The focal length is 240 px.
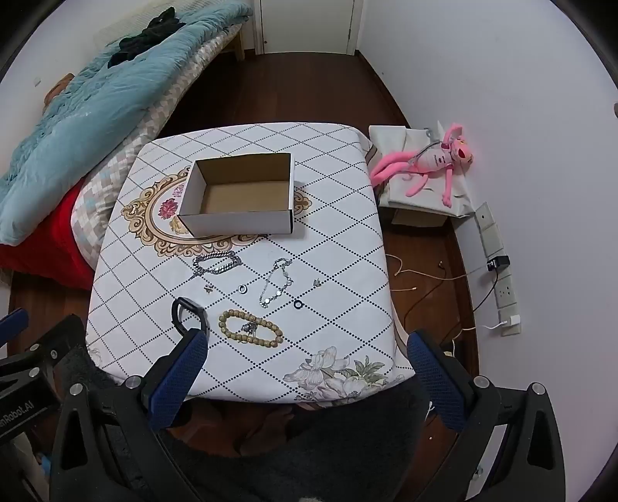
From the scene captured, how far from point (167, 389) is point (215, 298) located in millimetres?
294

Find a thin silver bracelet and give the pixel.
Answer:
(276,284)

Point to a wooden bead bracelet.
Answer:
(249, 328)

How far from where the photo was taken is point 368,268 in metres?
0.37

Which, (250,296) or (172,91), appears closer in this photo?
(250,296)

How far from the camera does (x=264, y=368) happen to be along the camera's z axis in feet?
1.02

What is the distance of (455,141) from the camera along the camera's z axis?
63.2cm

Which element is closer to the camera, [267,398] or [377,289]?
[267,398]

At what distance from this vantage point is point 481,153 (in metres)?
0.58

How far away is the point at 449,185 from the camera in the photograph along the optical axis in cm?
70.8

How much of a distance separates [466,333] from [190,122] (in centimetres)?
175.2

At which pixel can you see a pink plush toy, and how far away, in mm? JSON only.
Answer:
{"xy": [437, 158], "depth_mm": 705}

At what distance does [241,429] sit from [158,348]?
1.625ft

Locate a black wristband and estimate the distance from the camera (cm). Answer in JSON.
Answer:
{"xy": [187, 313], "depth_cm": 33.4}

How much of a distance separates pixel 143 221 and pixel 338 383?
1.502 ft

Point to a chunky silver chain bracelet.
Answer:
[216,263]

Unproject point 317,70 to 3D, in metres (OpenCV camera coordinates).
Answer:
(0.076, -1.485, 1.407)

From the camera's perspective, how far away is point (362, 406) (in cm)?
31.0

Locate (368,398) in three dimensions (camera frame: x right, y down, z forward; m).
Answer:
(0.093, 0.207, 0.313)

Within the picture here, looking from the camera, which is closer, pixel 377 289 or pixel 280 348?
pixel 280 348

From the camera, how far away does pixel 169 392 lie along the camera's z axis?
67 millimetres

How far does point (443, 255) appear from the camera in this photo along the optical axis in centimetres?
86.3

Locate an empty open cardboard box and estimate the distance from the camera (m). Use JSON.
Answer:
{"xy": [240, 197], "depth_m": 0.410}
